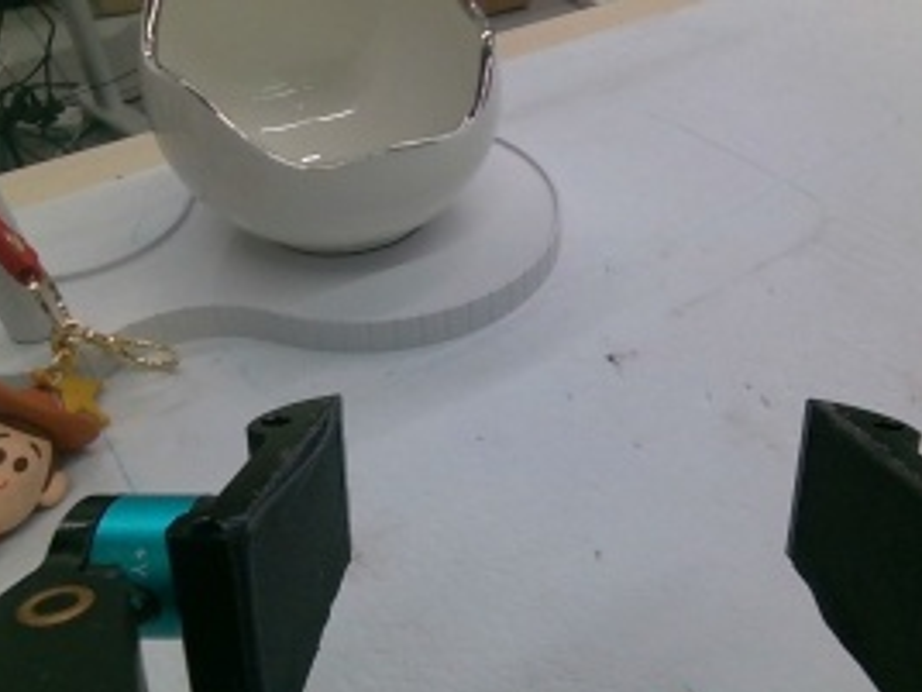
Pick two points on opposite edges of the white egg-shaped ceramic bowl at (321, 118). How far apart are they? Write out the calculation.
True size ≈ 12.3 cm
Edge pixels: (153, 125), (493, 125)
Size in the image = 493 − 153 = 340 px
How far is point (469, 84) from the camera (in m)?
0.290
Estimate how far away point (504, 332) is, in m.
0.299
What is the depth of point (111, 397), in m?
0.270
